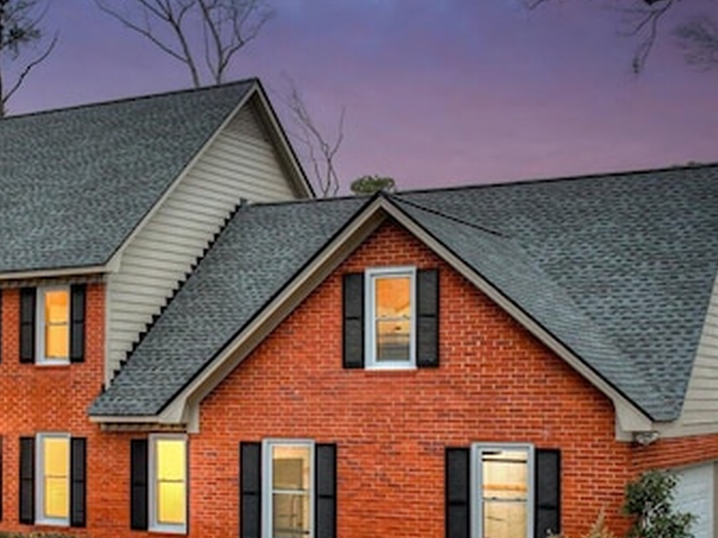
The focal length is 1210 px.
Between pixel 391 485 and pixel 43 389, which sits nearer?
pixel 391 485

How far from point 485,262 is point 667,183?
5.70 meters

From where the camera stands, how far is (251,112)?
28.2 m

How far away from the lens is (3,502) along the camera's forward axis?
23695 mm

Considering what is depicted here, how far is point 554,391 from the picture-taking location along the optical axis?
17971 millimetres

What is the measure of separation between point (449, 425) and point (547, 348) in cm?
195

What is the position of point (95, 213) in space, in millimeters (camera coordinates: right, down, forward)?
(-5474, -1170, 24847)

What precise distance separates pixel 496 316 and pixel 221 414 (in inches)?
201

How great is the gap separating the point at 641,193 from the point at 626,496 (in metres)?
7.67

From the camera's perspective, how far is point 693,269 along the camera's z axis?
20834 mm

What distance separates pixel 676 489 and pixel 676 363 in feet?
7.14

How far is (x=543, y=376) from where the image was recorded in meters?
18.1

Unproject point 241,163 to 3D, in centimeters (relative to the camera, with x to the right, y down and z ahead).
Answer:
(-270, -240, 2768)

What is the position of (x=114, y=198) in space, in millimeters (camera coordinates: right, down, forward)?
(-5129, -1496, 25168)

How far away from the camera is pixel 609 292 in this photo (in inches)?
821

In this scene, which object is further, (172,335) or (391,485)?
(172,335)

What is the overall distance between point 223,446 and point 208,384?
3.58ft

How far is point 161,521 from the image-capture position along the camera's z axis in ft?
71.9

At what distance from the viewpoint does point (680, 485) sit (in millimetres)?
19880

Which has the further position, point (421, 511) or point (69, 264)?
point (69, 264)

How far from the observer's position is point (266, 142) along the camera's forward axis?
2893 centimetres
